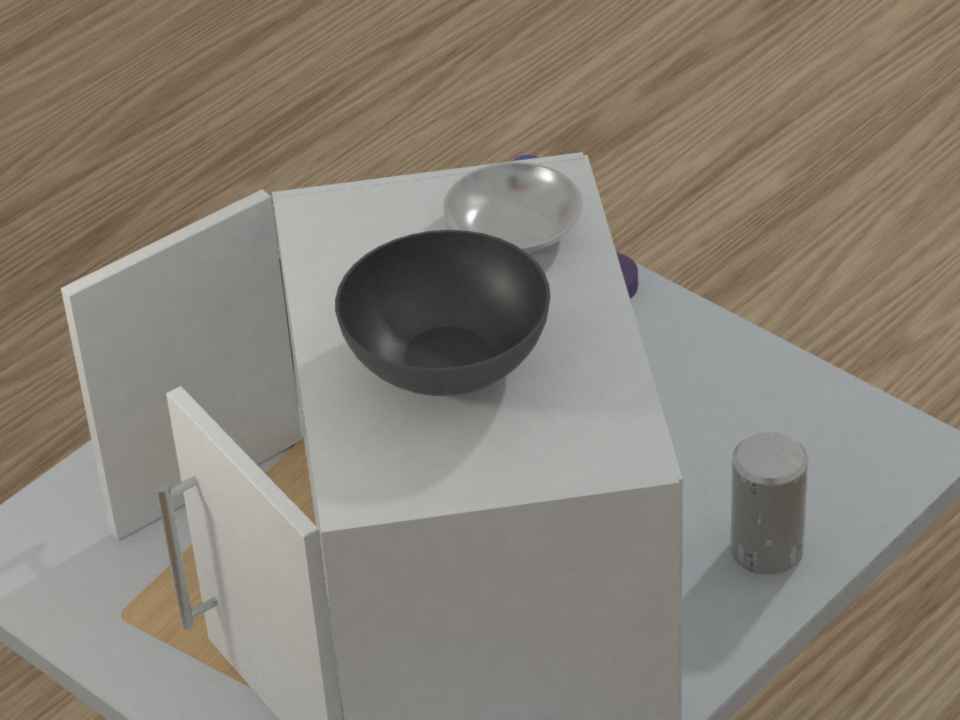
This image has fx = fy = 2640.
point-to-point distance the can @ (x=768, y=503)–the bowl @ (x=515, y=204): 1.1 feet
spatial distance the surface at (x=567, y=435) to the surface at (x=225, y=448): 0.9 feet
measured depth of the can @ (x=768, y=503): 7.5 feet
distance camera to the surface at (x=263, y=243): 7.7 feet
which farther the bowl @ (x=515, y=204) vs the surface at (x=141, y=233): The surface at (x=141, y=233)
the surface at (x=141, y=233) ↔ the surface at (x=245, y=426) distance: 4.3 feet
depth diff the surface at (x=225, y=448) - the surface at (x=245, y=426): -1.2 feet
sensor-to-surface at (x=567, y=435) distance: 6.8 feet
